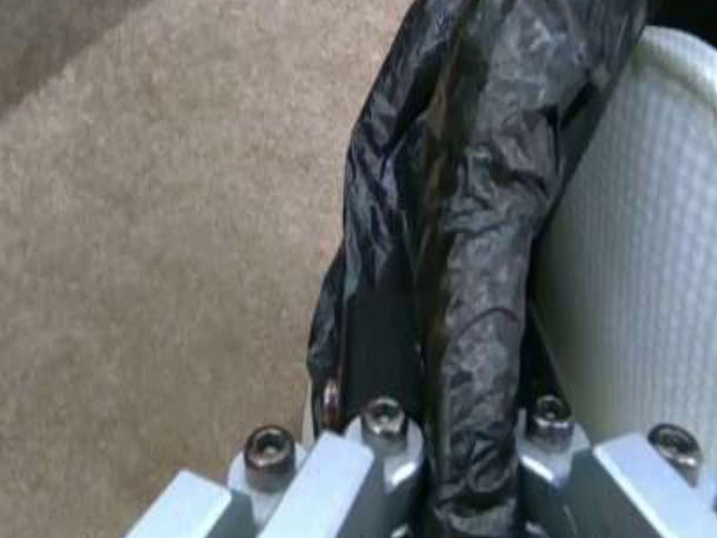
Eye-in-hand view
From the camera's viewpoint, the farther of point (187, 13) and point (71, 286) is point (187, 13).
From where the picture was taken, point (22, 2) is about 476 mm away.
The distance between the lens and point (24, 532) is 341 mm.
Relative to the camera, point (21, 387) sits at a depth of 369 mm.
